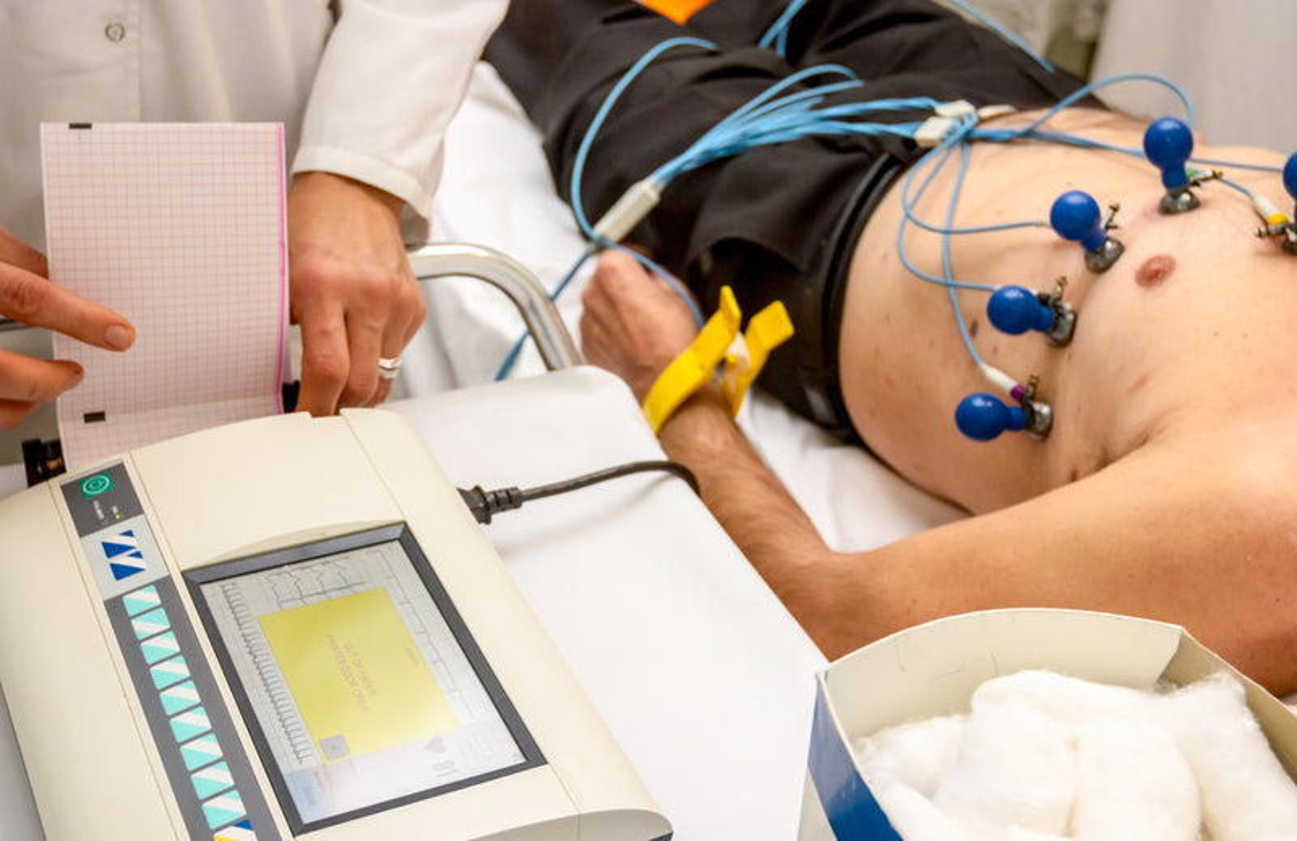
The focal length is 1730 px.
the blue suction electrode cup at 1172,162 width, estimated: 2.7cm
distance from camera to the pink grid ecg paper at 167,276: 86.0cm
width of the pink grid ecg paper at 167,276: 11.6cm
